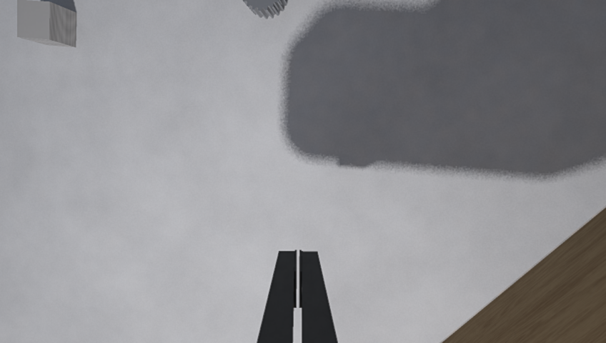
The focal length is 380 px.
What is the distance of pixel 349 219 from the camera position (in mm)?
233

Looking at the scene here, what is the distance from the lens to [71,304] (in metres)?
0.269

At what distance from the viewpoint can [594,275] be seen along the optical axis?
1.896 feet

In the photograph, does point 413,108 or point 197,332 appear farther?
point 197,332

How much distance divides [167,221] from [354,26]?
6.76 inches

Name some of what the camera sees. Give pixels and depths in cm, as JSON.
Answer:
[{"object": "block", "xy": [46, 23], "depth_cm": 22.5}]

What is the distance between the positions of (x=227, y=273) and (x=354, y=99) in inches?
5.47

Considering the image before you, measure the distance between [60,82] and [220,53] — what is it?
0.372 feet

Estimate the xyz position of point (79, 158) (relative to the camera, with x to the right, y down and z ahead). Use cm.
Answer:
(-15.2, -0.9, 25.6)

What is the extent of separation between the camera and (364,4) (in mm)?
218

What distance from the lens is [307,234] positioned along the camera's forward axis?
0.782ft

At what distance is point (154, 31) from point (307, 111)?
111 mm

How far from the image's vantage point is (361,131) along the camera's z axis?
0.226 meters

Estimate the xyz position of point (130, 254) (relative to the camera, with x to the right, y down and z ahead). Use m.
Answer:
(-0.119, 0.057, 0.258)

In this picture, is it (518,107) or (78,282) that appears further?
(78,282)

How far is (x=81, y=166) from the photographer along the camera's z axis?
10.09 inches

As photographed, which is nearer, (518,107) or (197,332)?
(518,107)

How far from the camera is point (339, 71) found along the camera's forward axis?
0.224m
